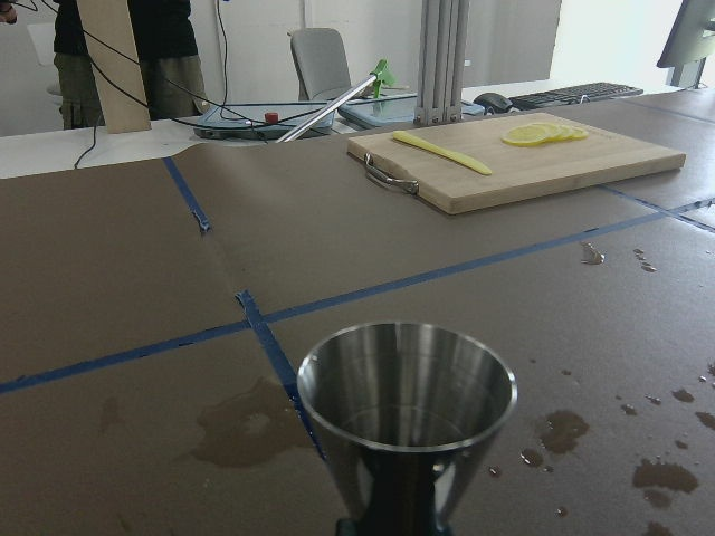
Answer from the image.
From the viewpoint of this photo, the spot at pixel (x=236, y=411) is 27.1 centimetres away.
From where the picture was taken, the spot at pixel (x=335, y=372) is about 18.2 centimetres away.
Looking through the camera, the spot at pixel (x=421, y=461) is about 14.1 centimetres away.
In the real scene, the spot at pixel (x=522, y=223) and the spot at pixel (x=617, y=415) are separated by 23.8 centimetres, point to point.
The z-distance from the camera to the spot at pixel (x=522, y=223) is 47.2 centimetres.
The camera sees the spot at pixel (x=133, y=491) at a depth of 22.8 centimetres.
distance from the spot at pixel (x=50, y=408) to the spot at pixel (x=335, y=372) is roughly 18.3 centimetres
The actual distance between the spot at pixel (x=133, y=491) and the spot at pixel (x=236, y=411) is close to 6.0 centimetres.
